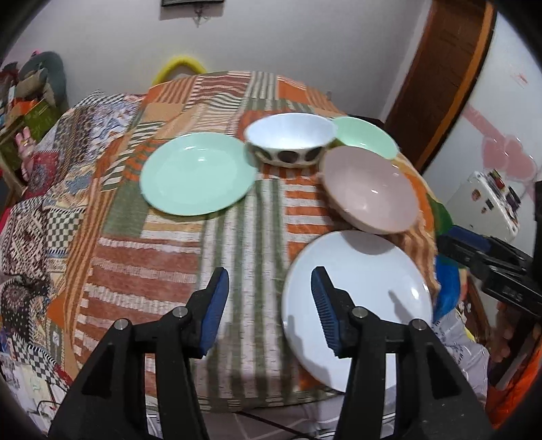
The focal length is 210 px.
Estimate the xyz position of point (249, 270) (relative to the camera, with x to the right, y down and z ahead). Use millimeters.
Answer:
(-24, 57, 231)

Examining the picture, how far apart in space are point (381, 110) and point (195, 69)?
1.992 meters

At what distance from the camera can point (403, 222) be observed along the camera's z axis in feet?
0.784

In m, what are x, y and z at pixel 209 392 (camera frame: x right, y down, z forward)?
(-0.058, 0.161, 0.140)

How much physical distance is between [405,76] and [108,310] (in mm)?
2593

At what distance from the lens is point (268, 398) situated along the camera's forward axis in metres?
0.147

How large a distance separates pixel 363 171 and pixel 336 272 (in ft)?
0.569

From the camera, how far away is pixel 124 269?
204 mm

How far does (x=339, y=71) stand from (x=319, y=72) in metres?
0.202

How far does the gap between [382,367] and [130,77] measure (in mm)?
1653

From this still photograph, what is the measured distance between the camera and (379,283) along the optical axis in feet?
0.731

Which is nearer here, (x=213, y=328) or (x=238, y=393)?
(x=213, y=328)

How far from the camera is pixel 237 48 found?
1067mm

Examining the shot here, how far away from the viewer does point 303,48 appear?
1177 millimetres

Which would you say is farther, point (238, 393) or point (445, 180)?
point (445, 180)

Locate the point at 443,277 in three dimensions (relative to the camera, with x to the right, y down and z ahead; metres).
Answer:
(0.297, 0.100, 0.259)

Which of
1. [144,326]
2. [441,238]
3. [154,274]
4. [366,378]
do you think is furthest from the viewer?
[154,274]

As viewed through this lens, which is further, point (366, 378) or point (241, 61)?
point (241, 61)

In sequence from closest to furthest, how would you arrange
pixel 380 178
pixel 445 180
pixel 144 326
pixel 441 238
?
pixel 144 326
pixel 441 238
pixel 380 178
pixel 445 180

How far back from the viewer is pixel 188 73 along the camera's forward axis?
1.088 meters

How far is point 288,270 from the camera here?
22.5 cm

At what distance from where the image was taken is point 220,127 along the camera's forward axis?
0.379 metres

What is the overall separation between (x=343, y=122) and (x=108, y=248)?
468 millimetres
